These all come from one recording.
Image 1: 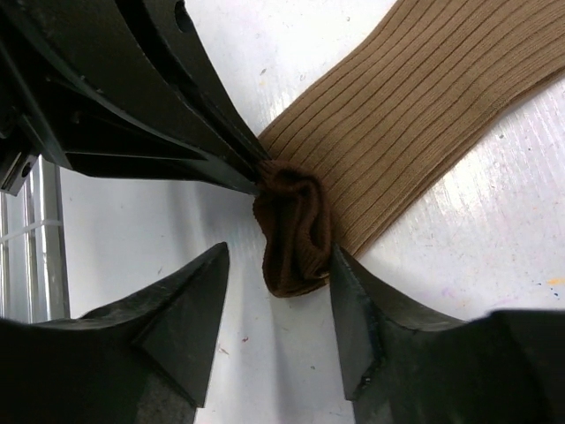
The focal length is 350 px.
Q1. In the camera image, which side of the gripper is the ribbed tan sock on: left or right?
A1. right

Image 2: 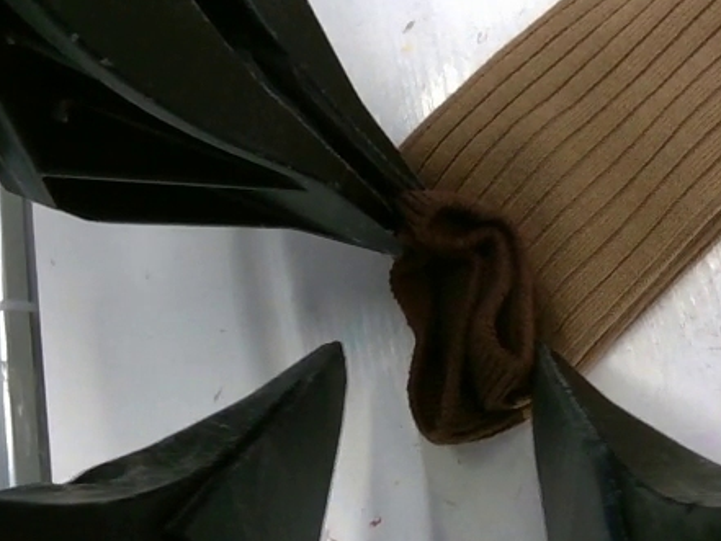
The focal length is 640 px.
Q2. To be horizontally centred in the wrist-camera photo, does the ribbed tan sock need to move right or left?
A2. left

